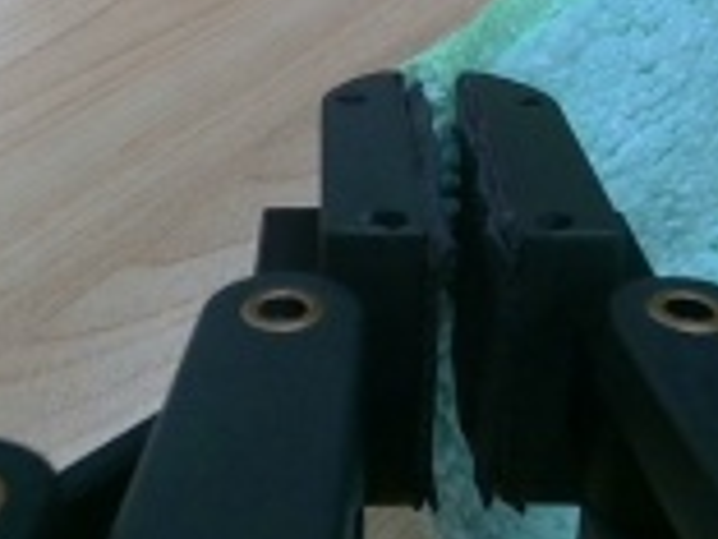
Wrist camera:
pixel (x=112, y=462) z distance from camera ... 7.3 centimetres
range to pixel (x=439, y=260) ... 8.3 centimetres
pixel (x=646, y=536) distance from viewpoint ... 7.4 centimetres
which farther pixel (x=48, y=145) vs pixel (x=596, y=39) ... pixel (x=48, y=145)
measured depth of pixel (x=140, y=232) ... 19.5 centimetres
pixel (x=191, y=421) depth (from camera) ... 6.5 centimetres
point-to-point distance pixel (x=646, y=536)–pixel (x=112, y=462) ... 3.9 centimetres
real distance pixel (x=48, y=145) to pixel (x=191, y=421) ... 15.3 centimetres
